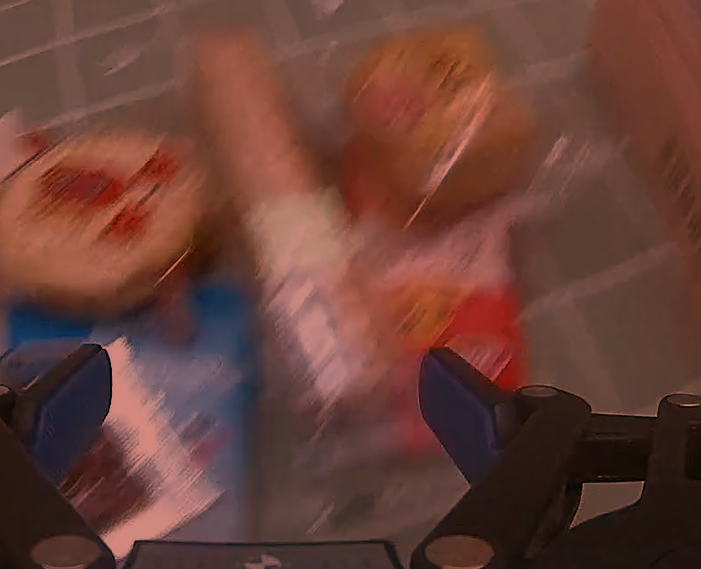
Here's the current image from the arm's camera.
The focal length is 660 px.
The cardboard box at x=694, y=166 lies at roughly 20.4 cm from the camera.
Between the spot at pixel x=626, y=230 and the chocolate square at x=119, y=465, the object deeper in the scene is the spot at pixel x=626, y=230.
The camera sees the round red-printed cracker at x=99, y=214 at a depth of 21.5 cm.
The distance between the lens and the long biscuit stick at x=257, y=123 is 20.8 cm.
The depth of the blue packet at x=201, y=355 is 20.3 cm.
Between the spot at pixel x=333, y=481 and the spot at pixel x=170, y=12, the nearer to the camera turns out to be the spot at pixel x=333, y=481.
